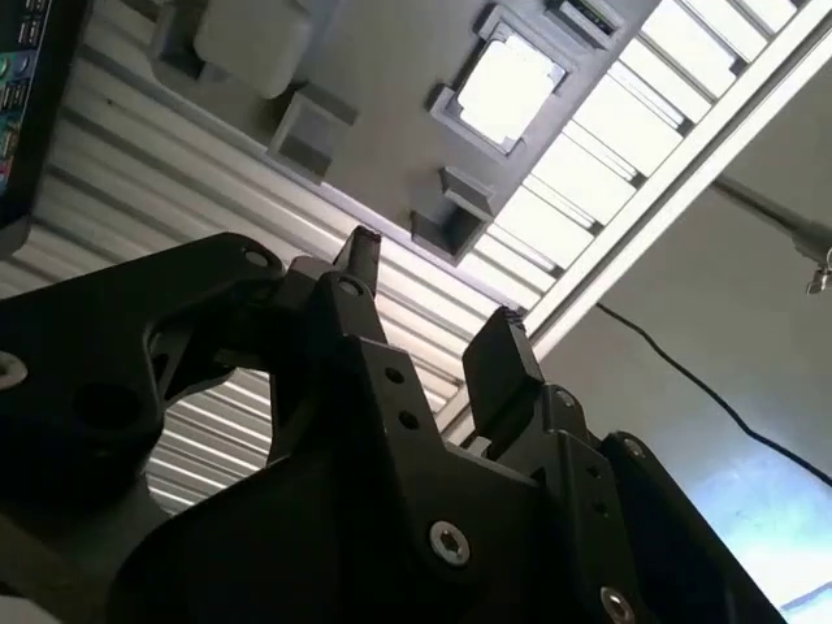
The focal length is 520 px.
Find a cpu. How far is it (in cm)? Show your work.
Position in the image: (507, 83)
Endpoints: (474, 67), (537, 112)
Apparent span = √((537 − 474)² + (112 − 67)²) = 77 px
True span ≈ 4.3 cm
Depth = focal length × true span ÷ apparent span = 520 × 4.3 ÷ 77 = 29.0 cm
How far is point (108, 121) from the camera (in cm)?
30.6
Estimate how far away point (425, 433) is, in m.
0.077
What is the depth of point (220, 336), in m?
0.098
